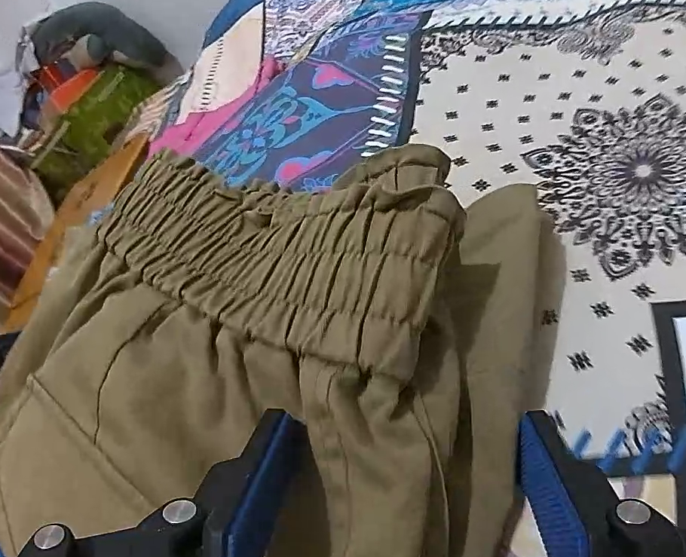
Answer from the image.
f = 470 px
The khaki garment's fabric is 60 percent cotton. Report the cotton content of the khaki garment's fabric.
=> 60 percent
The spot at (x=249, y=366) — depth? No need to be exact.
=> 129 mm
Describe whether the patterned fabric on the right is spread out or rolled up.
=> Spread out
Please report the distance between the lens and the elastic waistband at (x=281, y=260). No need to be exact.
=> 145 mm
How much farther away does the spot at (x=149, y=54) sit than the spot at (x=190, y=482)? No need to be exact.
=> 1427 mm
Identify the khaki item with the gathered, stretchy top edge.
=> It is a pair of khaki pants or shorts with an elastic waistband.
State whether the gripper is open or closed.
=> The gripper is open.
